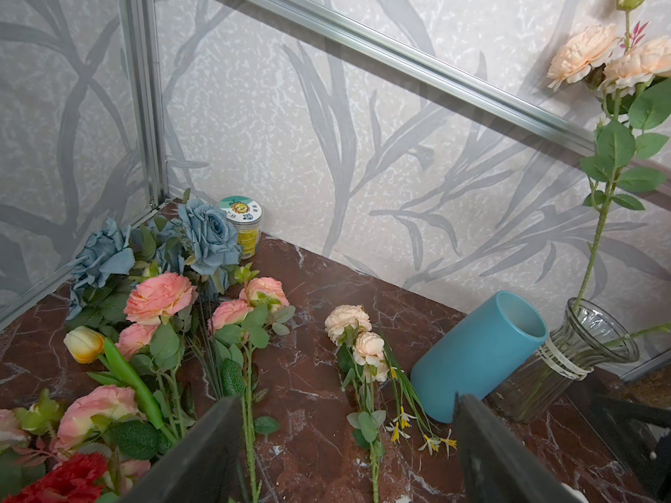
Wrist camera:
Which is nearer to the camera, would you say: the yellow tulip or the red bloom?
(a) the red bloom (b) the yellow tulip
a
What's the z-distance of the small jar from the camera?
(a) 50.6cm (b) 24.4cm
a
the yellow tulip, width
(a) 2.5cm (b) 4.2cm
b
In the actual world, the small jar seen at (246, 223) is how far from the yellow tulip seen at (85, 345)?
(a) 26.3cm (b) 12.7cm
a
